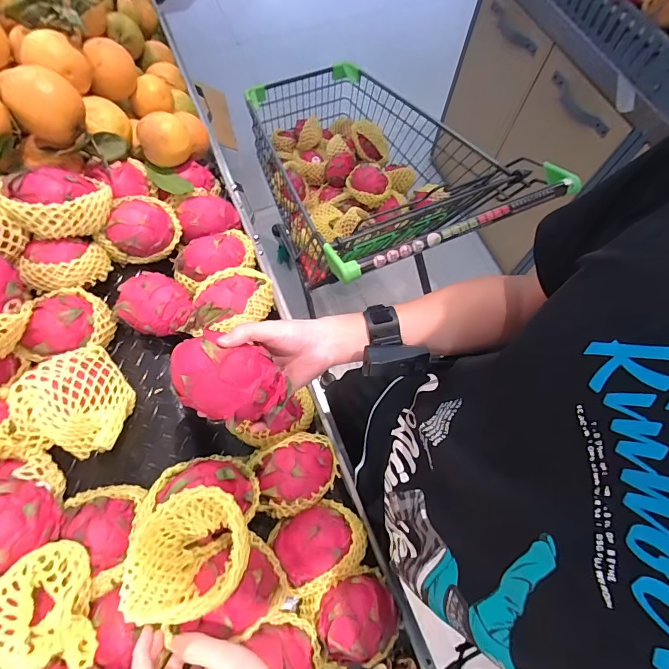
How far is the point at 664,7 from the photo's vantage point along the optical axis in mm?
1017

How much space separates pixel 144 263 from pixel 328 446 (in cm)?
40.8

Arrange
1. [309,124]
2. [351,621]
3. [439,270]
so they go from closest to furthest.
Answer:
[351,621] → [309,124] → [439,270]

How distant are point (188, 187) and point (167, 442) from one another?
1.381 ft

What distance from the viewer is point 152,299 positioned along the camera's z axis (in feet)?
1.68

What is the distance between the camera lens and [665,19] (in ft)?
3.37

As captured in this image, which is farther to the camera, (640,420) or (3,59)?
(3,59)

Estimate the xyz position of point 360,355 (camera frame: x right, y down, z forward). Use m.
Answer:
(0.030, 0.025, 0.437)

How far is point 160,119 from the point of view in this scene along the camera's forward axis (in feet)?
2.03

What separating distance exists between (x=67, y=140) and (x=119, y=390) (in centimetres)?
35.4

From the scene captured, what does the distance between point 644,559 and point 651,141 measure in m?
1.34

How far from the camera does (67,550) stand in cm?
34.8

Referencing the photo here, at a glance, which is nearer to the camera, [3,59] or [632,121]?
[3,59]

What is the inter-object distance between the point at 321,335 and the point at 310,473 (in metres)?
0.18

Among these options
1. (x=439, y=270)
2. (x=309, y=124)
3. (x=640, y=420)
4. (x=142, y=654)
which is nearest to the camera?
(x=640, y=420)

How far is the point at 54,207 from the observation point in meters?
0.51

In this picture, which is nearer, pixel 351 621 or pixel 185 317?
pixel 351 621

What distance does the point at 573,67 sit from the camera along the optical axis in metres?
1.35

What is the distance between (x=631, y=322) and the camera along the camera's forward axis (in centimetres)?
19.4

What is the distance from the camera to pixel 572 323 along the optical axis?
0.23 m

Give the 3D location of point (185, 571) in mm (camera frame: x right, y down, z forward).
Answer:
(-157, 250, 399)

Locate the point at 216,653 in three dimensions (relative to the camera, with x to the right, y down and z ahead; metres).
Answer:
(-0.094, 0.255, 0.301)

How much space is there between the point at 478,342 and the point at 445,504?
191 mm
